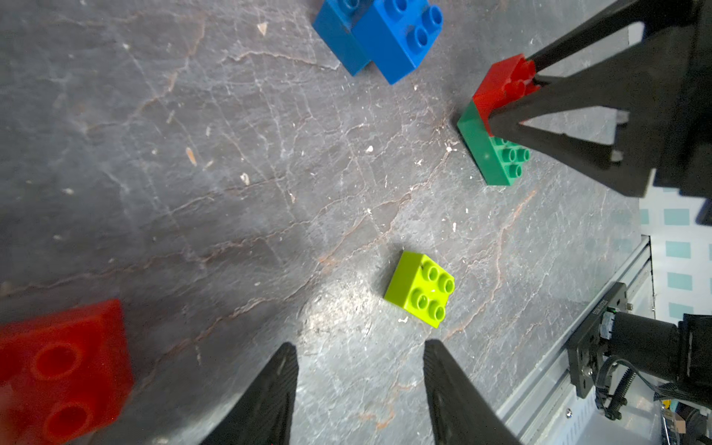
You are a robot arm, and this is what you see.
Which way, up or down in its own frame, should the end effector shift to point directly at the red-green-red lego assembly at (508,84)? up
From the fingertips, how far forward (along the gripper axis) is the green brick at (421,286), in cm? approx. 4.9 cm
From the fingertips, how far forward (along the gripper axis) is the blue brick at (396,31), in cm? approx. 7.1 cm
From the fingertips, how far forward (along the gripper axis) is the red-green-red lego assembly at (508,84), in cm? approx. 10.7 cm
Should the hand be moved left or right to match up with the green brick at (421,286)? right
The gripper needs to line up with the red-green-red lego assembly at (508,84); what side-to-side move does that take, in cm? 9.2 cm right
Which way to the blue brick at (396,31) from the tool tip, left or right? right
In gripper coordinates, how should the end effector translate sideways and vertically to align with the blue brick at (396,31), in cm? 1.7 cm right, then 10.7 cm up
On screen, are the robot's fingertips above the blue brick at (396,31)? no
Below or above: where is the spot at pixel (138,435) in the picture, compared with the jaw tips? below
